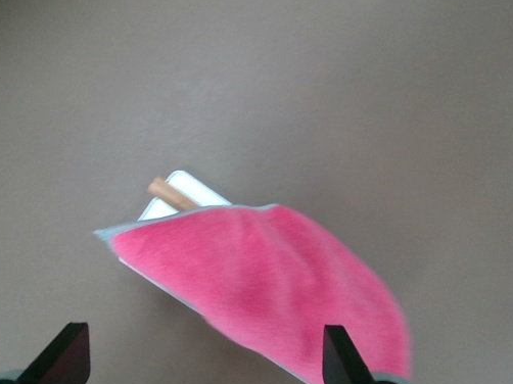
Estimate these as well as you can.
The approach-axis offset between the TCP and the towel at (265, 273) is 108 mm.
The lateral correction needed for the towel is to the right.
